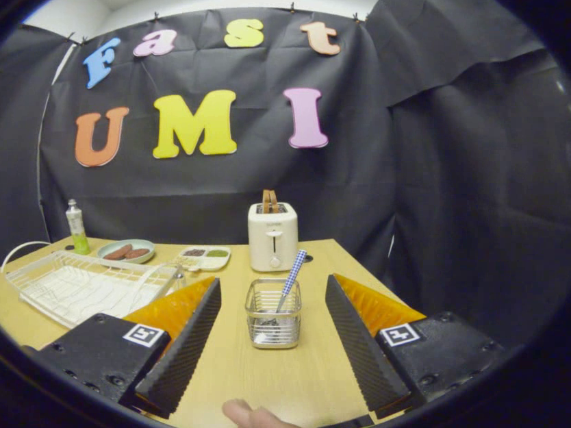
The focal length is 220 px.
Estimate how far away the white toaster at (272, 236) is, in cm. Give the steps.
Physical size ~ 11.4 cm
Opposite edges: (249, 237), (297, 236)
Size in pixels = sqrt((297 - 249)**2 + (237 - 236)**2) = 48 px
Depth = focal length * physical size / size in pixels = 220 * 11.4 / 48 = 52.2 cm
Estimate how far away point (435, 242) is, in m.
0.609
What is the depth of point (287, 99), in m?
0.828
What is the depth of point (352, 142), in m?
0.875
